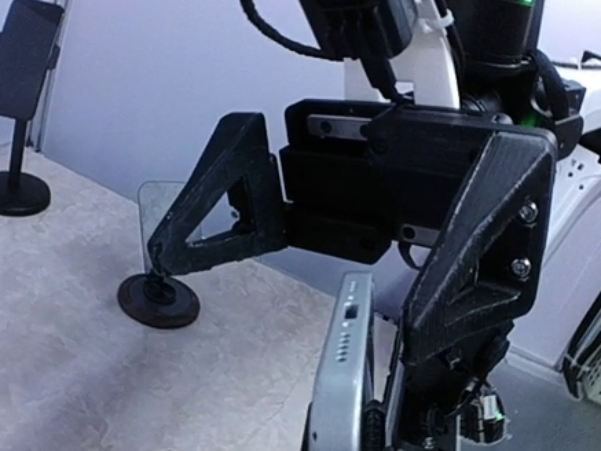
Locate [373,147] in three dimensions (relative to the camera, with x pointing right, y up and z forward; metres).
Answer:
(0.028, 0.030, 0.183)

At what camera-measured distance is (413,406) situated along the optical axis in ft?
1.604

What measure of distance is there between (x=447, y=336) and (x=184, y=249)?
9.8 centimetres

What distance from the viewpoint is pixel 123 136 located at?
781 mm

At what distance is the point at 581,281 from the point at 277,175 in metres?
0.620

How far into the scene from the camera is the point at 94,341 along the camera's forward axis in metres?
0.431

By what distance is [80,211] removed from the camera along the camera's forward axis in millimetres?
634

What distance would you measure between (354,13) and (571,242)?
0.620 m

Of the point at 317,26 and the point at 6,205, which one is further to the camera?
the point at 6,205

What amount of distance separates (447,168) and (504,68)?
0.098 m

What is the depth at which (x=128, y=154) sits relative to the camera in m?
0.789

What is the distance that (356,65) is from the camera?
19.6 cm

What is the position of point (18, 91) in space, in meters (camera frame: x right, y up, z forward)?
(-0.333, 0.160, 0.495)

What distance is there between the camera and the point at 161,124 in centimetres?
75.5

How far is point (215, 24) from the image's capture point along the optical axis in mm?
680

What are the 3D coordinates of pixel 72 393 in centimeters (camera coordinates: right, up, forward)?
(-19.4, -14.2, 36.4)

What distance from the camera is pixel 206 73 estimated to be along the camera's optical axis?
2.325 ft

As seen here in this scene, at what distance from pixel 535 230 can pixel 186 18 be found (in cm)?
67.9

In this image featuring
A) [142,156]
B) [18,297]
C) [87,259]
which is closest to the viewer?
[18,297]

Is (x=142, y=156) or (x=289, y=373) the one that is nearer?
(x=289, y=373)

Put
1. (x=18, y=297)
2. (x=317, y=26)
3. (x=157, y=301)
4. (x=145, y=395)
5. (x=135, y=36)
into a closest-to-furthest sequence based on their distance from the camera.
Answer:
(x=317, y=26) < (x=145, y=395) < (x=18, y=297) < (x=157, y=301) < (x=135, y=36)

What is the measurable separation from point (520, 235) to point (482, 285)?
0.022m

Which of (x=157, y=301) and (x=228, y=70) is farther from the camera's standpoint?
(x=228, y=70)
